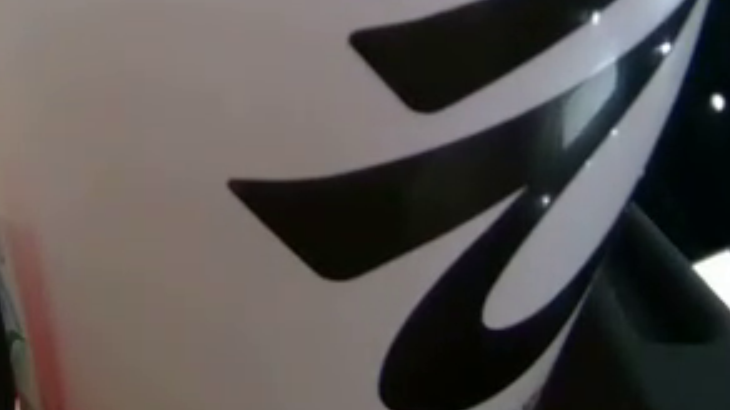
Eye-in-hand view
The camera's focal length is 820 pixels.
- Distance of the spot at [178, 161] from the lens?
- 59 mm
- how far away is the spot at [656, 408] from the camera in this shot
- 81 mm
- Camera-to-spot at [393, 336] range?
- 71 mm
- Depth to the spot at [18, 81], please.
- 58 mm
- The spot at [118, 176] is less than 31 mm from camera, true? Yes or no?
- no
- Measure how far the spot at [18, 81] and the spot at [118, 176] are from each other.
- 10 mm
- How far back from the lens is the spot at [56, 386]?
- 74 mm
